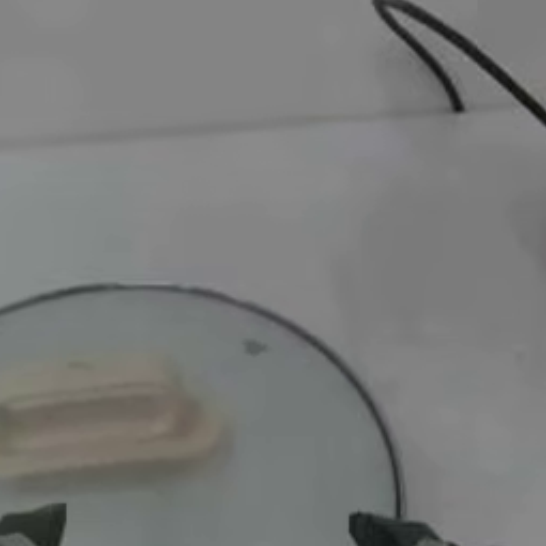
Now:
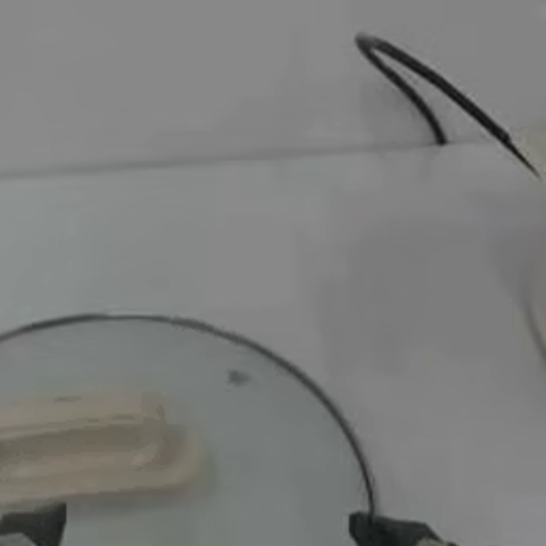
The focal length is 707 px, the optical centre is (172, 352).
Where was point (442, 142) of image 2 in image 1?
[459, 109]
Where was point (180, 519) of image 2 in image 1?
[198, 492]
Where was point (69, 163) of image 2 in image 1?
[76, 132]
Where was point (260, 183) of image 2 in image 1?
[272, 151]
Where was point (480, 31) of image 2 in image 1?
out of view
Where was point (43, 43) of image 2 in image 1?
[49, 6]
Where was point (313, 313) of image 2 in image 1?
[330, 282]
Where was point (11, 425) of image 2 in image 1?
[22, 393]
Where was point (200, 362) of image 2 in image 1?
[214, 333]
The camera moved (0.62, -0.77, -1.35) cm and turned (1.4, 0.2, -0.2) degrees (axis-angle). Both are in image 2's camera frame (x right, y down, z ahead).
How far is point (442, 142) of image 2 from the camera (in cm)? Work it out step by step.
Match in image 1: (459, 109)
Lens distortion: small
With the camera's turn undone = (459, 109) rotated by (-1.4, -0.2, 0.2) degrees = (455, 129)
Disparity in x = 455 − 442 = 13 px
Pixels from centre = 455 − 172 = 283 px
Depth = (focal length × move right − pixels from centre × move ahead) ÷ disparity = (707 × 0.62 − 283 × (-1.35)) ÷ 13 = (438.34 − (-382.05)) ÷ 13 = 820.39 ÷ 13 = 63.1 cm
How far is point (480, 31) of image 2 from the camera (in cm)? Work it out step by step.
Match in image 1: out of view, so can't triangulate
Estimated depth ≈ 56.7 cm
